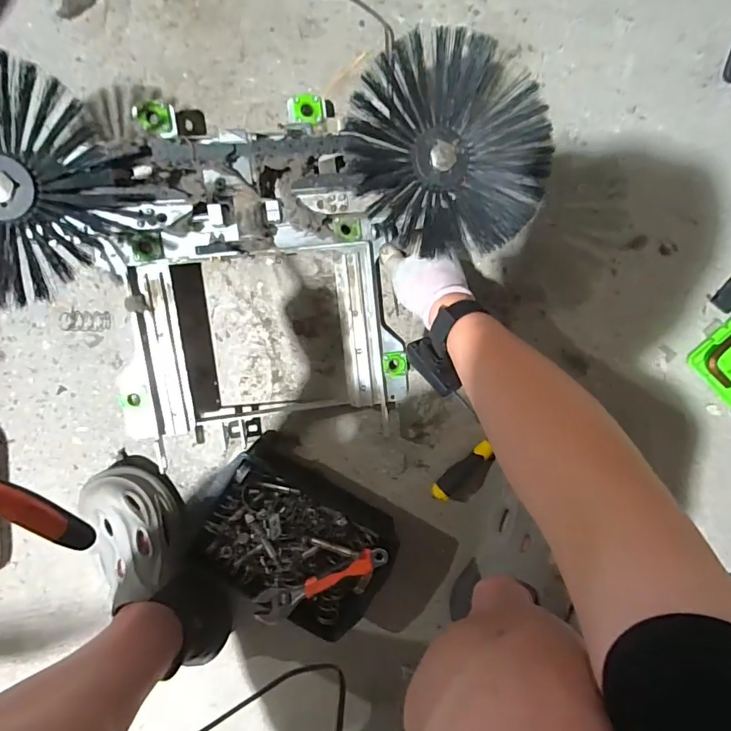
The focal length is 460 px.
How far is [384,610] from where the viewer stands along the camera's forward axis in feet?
2.229

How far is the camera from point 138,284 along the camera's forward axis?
0.544m

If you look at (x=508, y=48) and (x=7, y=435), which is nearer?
(x=508, y=48)

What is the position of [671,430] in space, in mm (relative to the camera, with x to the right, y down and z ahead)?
(426, 90, 651)

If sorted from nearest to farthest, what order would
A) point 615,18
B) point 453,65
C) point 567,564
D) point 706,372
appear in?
1. point 567,564
2. point 453,65
3. point 615,18
4. point 706,372

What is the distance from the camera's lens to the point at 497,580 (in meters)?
0.551

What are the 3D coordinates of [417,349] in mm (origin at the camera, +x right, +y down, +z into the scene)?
(57, -18, 510)

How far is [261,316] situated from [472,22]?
449 millimetres

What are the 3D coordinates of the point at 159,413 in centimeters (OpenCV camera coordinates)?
(-25.3, 5.9, 56.5)

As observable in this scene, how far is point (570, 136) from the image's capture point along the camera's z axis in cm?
58.3

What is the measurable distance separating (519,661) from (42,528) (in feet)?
0.927

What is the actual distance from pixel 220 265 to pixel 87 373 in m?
0.242

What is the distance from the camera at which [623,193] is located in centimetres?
59.4

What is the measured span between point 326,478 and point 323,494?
0.021 m

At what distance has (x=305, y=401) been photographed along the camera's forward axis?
0.653m

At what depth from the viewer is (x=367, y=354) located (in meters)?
0.610

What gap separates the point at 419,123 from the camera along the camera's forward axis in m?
0.493

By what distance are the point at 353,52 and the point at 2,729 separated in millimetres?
745

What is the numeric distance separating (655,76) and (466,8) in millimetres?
247

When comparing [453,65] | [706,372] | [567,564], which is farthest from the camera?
[706,372]

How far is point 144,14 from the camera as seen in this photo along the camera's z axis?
567 millimetres

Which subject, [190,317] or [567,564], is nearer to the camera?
[567,564]
